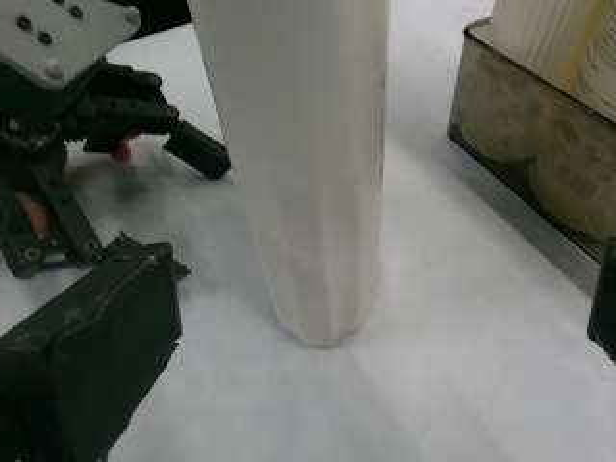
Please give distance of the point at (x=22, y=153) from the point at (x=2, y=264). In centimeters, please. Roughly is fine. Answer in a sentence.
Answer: The straight-line distance between the point at (x=22, y=153) and the point at (x=2, y=264) is 10 cm.
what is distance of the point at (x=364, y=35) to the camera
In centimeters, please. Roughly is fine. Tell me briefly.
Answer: The camera depth at the point at (x=364, y=35) is 11 cm.
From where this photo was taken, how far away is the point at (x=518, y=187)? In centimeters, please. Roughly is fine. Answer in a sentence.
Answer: Seen from the camera, the point at (x=518, y=187) lies at a depth of 24 cm.
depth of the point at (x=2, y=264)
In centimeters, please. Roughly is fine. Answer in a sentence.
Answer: The camera is separated from the point at (x=2, y=264) by 26 cm.
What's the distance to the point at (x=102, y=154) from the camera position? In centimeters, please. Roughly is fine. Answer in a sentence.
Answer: The distance between the camera and the point at (x=102, y=154) comes out to 31 cm.
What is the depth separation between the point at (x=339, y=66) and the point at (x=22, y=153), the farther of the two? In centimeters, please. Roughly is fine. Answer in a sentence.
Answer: The extra depth of the point at (x=22, y=153) over the point at (x=339, y=66) is 9 cm.
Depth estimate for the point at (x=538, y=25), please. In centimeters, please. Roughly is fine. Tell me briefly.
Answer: The point at (x=538, y=25) is at a depth of 19 cm.
